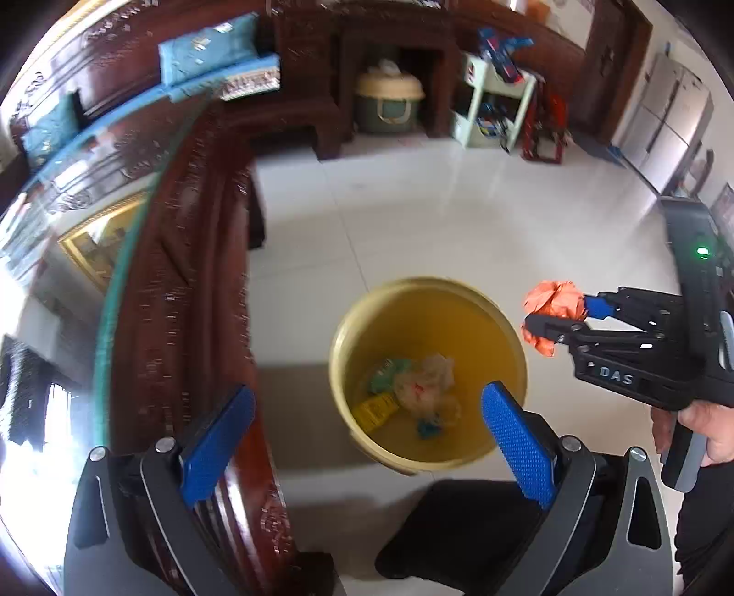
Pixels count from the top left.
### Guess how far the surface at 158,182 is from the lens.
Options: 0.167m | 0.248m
0.167m

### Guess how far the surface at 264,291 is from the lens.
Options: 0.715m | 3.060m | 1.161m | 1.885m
0.715m

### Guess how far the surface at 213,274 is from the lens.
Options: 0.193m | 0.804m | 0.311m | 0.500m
0.311m

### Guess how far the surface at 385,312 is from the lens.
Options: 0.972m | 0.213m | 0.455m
0.455m

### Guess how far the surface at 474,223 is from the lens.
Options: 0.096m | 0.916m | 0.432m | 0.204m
0.916m

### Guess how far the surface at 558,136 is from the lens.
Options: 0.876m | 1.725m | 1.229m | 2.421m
1.229m

